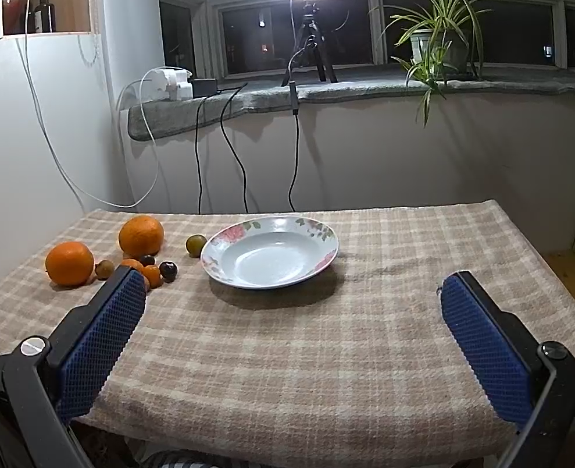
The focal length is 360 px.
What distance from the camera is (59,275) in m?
0.434

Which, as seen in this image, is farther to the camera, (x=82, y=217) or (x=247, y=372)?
(x=82, y=217)

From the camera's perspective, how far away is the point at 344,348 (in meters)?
0.332

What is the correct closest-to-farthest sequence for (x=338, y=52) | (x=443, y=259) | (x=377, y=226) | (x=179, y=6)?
(x=443, y=259)
(x=377, y=226)
(x=179, y=6)
(x=338, y=52)

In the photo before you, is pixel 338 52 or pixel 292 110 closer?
pixel 292 110

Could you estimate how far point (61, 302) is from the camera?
0.416 meters

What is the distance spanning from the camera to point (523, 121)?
2.095 feet

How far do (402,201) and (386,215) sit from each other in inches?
8.83

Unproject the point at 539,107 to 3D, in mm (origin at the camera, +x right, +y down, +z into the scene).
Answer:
(563, -253, 616)

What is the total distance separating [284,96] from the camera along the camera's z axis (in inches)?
27.48

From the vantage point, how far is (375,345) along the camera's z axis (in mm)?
327

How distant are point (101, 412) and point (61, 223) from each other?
48.1 cm

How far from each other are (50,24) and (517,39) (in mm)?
1720

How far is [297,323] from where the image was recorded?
1.222ft

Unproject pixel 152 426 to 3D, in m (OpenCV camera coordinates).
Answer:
(-0.119, 0.178, 0.273)

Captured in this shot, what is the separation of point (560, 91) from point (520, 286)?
0.551 m

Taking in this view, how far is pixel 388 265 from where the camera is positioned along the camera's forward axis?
44.9 centimetres

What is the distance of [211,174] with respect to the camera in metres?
0.812

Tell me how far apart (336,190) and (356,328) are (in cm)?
47.4

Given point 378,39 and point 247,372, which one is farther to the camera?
point 378,39

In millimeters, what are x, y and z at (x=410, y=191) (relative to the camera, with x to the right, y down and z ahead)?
(273, -88, 759)

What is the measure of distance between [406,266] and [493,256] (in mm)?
123

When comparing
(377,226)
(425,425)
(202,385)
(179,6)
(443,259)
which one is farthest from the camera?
(179,6)
